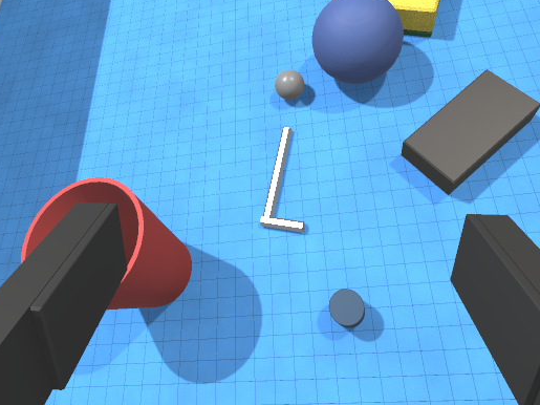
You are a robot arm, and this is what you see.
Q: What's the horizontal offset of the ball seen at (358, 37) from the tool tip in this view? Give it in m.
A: Best guess: 0.054 meters right.
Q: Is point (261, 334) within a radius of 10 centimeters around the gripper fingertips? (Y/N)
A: N.
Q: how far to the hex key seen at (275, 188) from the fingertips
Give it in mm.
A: 215 millimeters.
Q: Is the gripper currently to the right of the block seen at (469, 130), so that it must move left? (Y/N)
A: N.
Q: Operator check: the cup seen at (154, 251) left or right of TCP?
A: Pretty sure it's left.
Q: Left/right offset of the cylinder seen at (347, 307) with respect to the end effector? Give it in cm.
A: About 4.1 centimeters right.
